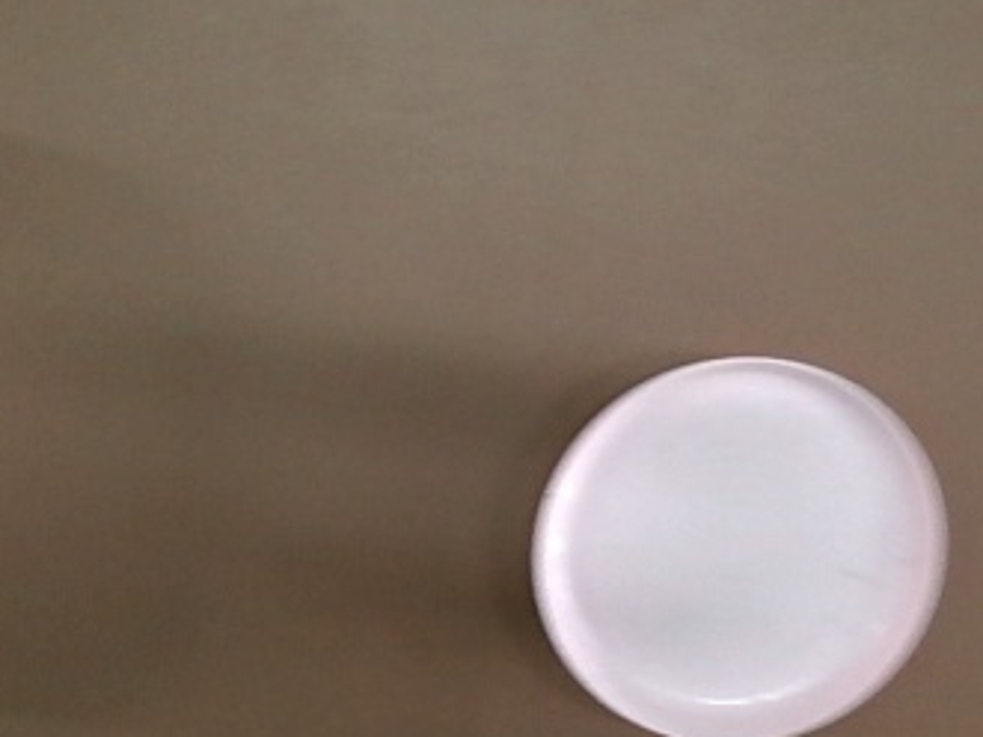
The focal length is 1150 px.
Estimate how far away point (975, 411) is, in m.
0.535
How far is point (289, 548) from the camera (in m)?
0.524
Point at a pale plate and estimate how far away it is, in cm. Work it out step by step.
Location: (743, 542)
Opposite edges: (533, 551), (945, 551)
Apparent size = 945 - 533 = 412 px
Actual size ≈ 19.2 cm
Depth = focal length × actual size / apparent size = 1150 × 19.2 / 412 = 53.6 cm
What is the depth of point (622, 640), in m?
0.544
